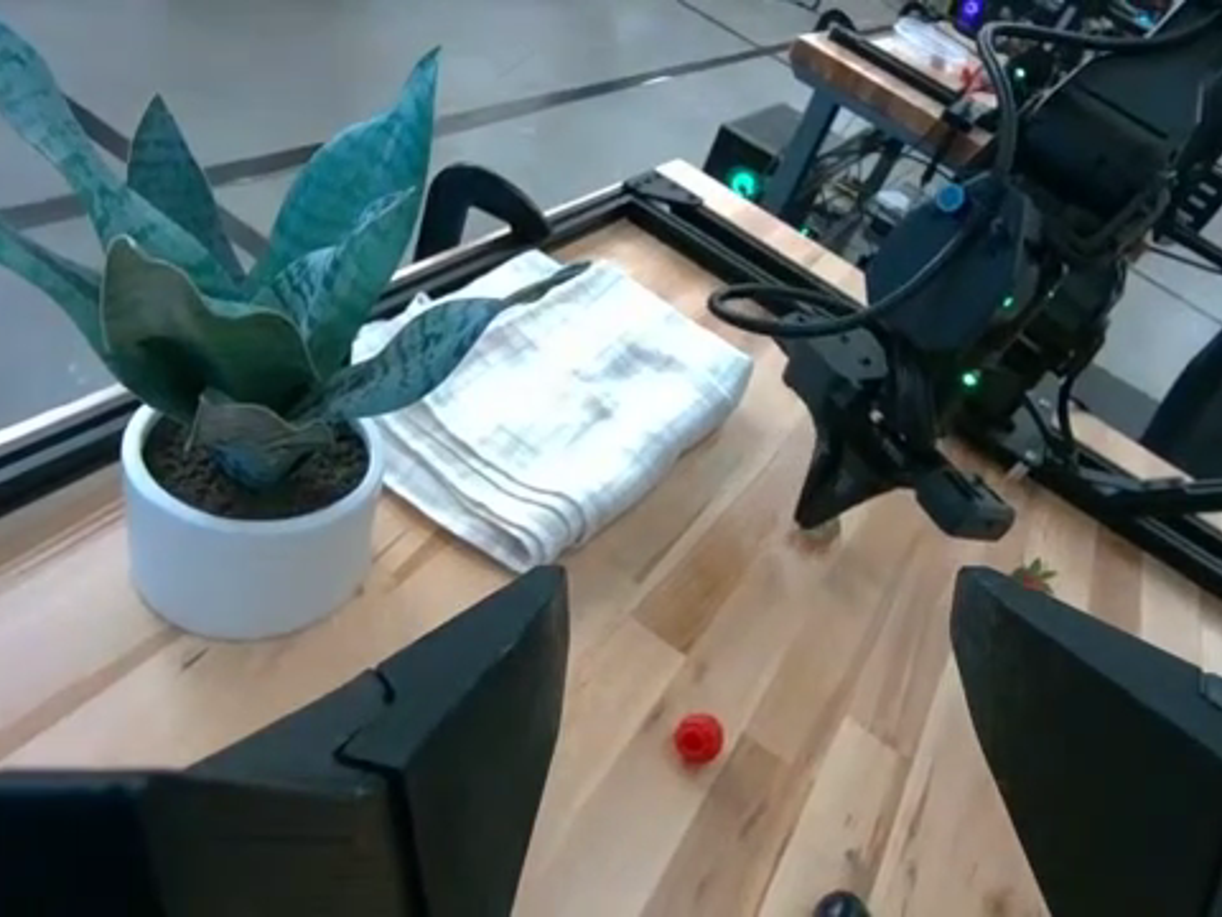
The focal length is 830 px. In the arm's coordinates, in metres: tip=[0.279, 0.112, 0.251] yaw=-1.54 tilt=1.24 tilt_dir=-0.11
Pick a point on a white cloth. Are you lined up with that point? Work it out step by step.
White cloth: pixel (591, 385)
Where the gripper would land if lowered vertically: below the picture
Offset right in the picture ≈ 0.004 m
Offset up in the picture ≈ 0.367 m
Picture right, in the arm's axes = (cos(yaw), sin(yaw)) = (cos(-1.54), sin(-1.54)) = (0.031, -1.000)
Picture up, in the arm's axes = (-sin(yaw), cos(yaw)) = (1.000, 0.031)
Move = offset right × picture right + offset up × picture up = 0.004 × (0.031, -1.000) + 0.367 × (1.000, 0.031) = (0.367, 0.007) m
Target = tip + move = (0.279, 0.112) + (0.367, 0.007) = (0.646, 0.119) m
Distance to move = √(0.367² + 0.007²) = 0.367 m
Lined up (within 0.02 m)? 0.367 ≥ 0.02, so no
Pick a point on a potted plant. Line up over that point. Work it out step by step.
Potted plant: pixel (220, 340)
Where the gripper would land if lowered vertically: below the picture
Offset right in the picture ≈ -0.123 m
Offset up in the picture ≈ 0.128 m
Picture right, in the arm's axes = (cos(yaw), sin(yaw)) = (cos(-1.54), sin(-1.54)) = (0.031, -1.000)
Picture up, in the arm's axes = (-sin(yaw), cos(yaw)) = (1.000, 0.031)
Move = offset right × picture right + offset up × picture up = -0.123 × (0.031, -1.000) + 0.128 × (1.000, 0.031) = (0.124, 0.127) m
Target = tip + move = (0.279, 0.112) + (0.124, 0.127) = (0.403, 0.239) m
Distance to move = √(0.124² + 0.127²) = 0.177 m
Lined up before moving (within 0.02 m)? 0.177 ≥ 0.02, so no
